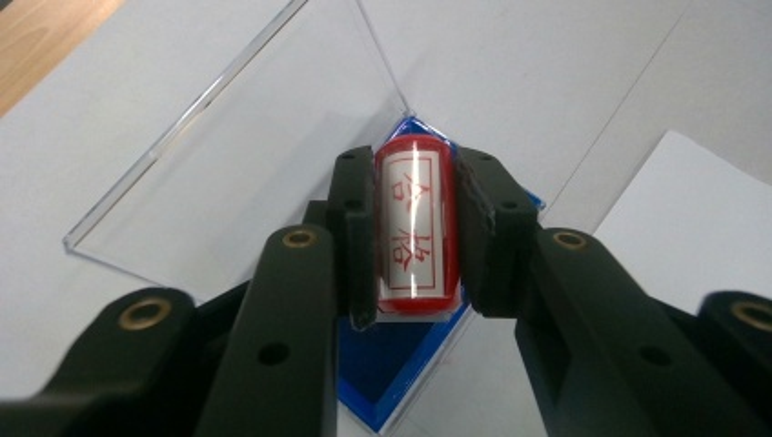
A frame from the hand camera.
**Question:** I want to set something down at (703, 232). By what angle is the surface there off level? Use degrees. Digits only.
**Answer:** 1

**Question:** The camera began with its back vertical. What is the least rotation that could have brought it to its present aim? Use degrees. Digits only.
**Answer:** 75

